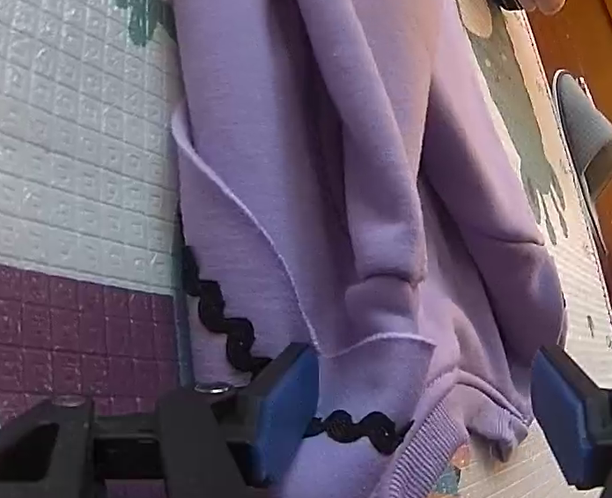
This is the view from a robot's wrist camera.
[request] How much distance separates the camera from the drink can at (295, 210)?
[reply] The camera can't see the drink can from here.
[request] Where in the image do you see a lilac sweatshirt, and how far from the camera (in cm)?
[reply] (328, 11), 17.9 centimeters
